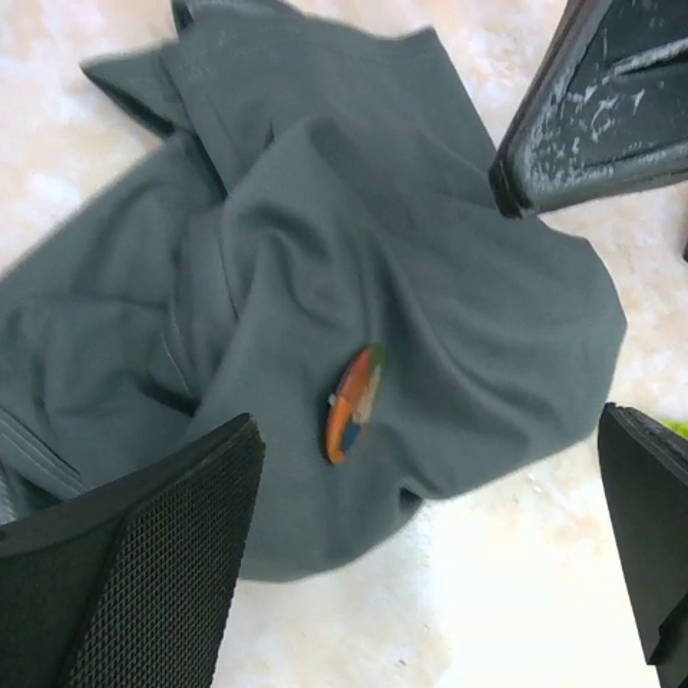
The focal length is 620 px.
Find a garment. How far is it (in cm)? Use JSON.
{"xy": [298, 240], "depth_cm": 19.1}
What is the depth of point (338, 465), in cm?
21.2
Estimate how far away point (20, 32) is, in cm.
27.3
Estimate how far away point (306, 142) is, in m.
0.202
